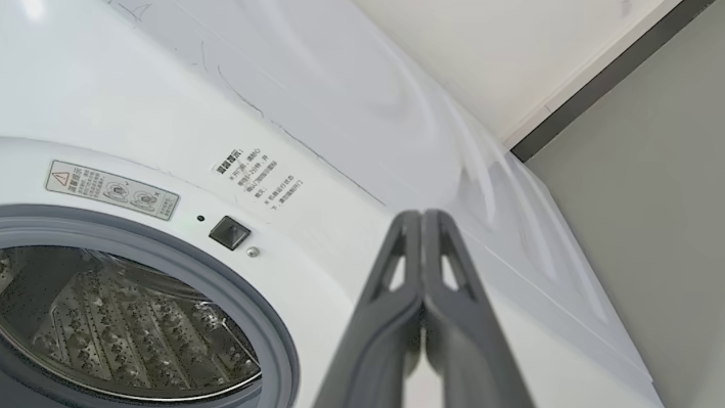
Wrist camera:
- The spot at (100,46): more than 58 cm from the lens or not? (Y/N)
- N
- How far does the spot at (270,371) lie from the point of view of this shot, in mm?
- 470 mm
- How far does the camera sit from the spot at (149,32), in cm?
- 29.3 cm
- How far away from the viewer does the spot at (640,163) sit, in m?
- 0.771 m
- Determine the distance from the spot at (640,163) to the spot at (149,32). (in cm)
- 74.1 cm
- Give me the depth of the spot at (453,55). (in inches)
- 36.5 in
